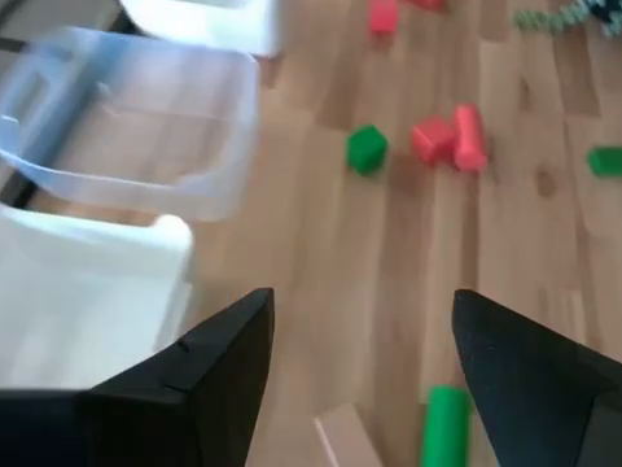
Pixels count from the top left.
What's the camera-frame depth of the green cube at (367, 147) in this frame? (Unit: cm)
about 38.6 centimetres

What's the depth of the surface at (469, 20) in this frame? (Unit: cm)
about 52.2 centimetres

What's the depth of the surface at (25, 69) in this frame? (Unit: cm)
about 36.9 centimetres

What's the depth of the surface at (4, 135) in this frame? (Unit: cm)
about 35.5 centimetres

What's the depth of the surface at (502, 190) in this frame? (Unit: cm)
about 39.6 centimetres

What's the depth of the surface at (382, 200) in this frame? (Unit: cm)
about 39.3 centimetres

